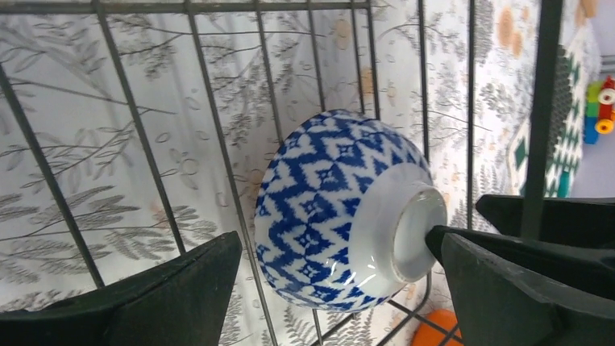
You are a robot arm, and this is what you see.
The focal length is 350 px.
gripper opening for the patterned bowl: 81 mm.
viewer distance to the patterned bowl: 148 mm.
